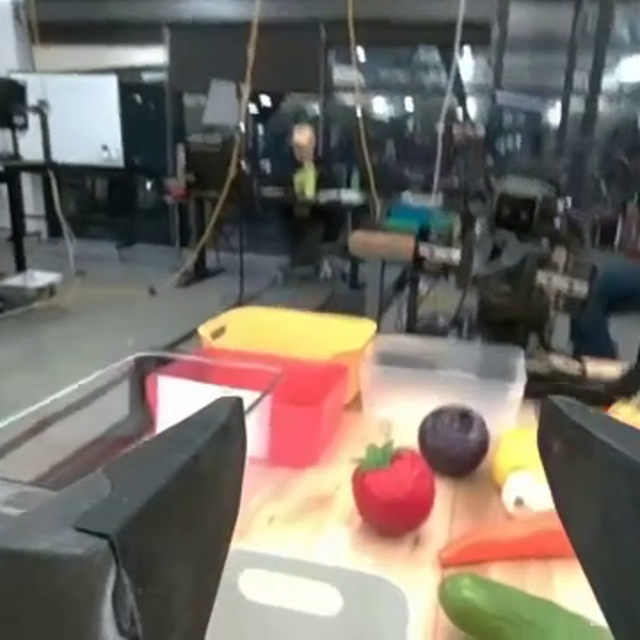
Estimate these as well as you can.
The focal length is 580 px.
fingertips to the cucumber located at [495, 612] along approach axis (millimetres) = 162
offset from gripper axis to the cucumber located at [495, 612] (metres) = right 0.080 / down 0.217
